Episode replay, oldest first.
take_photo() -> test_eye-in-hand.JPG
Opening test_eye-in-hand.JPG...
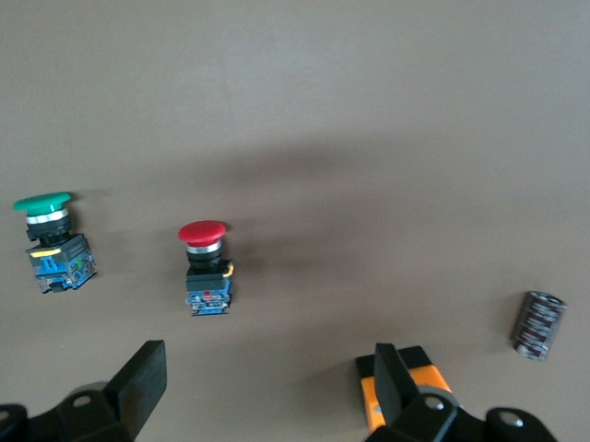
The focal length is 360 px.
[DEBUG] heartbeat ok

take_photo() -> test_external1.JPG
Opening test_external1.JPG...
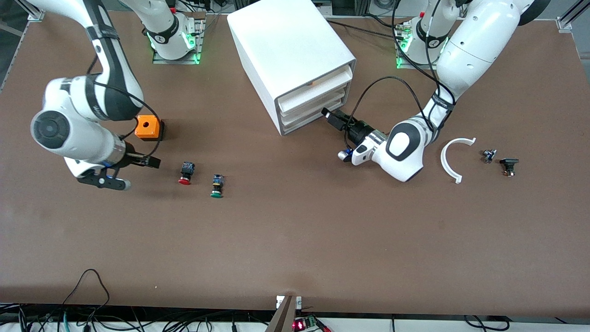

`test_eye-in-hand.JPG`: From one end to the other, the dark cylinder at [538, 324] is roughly 6.6 centimetres.
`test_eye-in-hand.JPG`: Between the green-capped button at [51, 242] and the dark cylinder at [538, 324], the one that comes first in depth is the green-capped button.
